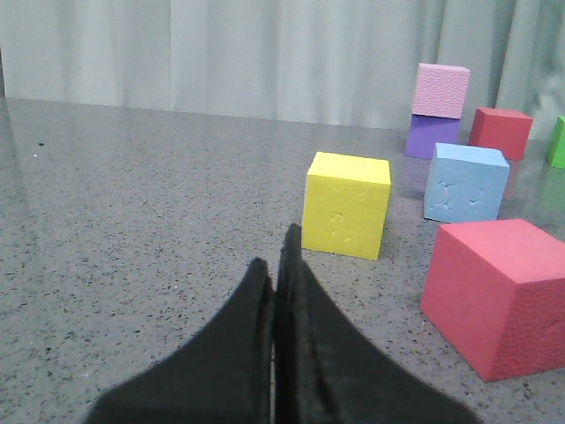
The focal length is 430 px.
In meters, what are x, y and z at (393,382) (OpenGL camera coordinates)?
(0.016, -0.028, -0.065)

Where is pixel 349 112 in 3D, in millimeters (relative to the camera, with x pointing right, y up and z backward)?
(114, 138, -751)

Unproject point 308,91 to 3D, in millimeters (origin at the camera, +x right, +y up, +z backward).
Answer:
(43, 173, -742)

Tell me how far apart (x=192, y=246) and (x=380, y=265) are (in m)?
0.141

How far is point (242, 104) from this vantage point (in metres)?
0.754

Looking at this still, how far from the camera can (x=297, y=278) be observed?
107 millimetres

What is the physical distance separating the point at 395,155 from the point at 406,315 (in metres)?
0.364

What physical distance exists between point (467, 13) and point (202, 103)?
449 mm

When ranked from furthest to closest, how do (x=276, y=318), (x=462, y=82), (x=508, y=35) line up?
1. (x=508, y=35)
2. (x=462, y=82)
3. (x=276, y=318)

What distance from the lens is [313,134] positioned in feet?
2.225

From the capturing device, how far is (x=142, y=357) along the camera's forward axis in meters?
0.220

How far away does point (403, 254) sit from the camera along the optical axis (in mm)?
338

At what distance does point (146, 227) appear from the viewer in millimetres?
350

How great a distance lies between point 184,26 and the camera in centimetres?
71.1

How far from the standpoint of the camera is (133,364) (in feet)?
0.706

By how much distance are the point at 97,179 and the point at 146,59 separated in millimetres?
368

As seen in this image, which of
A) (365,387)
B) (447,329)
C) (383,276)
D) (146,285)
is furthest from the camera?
(383,276)

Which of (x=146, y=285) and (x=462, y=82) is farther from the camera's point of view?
(x=462, y=82)

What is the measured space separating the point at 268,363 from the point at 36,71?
0.815 metres

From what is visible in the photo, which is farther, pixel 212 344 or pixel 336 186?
pixel 336 186

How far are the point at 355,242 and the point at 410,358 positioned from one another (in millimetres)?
106

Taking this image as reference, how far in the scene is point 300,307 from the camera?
0.092 meters
